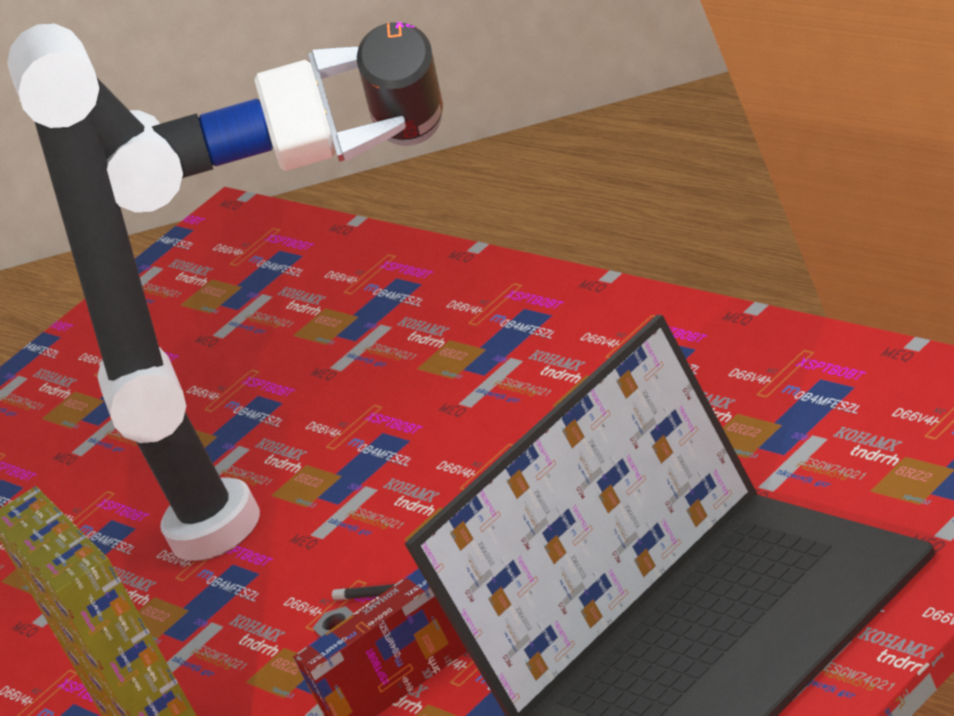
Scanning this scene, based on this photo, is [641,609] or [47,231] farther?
[47,231]

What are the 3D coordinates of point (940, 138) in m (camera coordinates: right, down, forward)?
(0.604, -0.286, 4.241)

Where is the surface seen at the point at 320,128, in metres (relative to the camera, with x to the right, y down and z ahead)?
(-0.153, -0.224, 3.181)

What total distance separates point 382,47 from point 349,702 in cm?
64.4

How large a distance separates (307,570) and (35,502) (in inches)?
14.72

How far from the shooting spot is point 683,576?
2.98 m

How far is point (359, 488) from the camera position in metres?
3.35

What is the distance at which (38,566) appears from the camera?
9.454ft

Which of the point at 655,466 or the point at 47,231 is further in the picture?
the point at 47,231

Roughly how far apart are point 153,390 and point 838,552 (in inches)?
29.12

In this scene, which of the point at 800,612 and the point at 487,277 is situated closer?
the point at 800,612

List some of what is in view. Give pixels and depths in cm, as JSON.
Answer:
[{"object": "laptop", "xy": [648, 559], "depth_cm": 297.2}]

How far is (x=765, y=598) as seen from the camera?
290.4 cm

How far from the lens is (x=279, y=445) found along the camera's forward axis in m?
3.48

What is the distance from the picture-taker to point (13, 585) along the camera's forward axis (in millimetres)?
3454

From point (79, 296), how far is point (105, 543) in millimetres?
2743

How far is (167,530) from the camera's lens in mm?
3354

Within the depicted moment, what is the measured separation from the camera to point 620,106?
5.94 m
